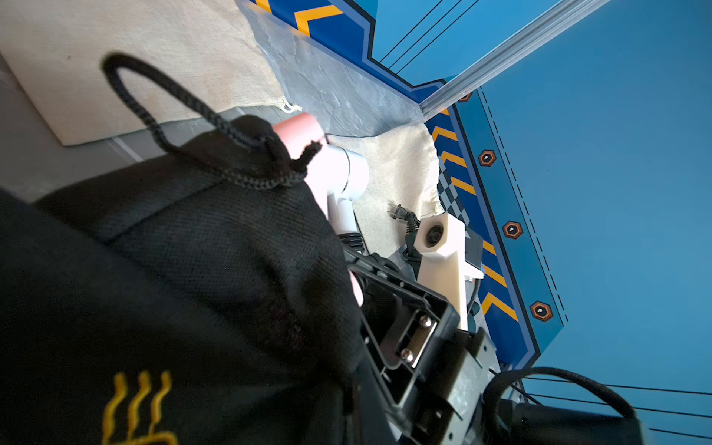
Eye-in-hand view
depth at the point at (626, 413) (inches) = 5
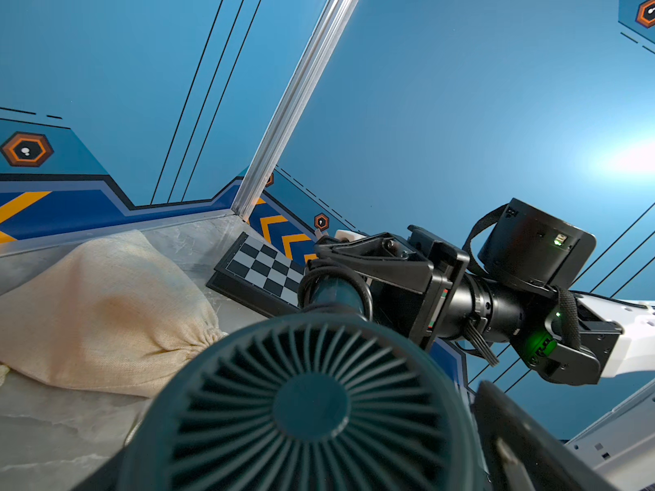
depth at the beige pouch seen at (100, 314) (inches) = 11
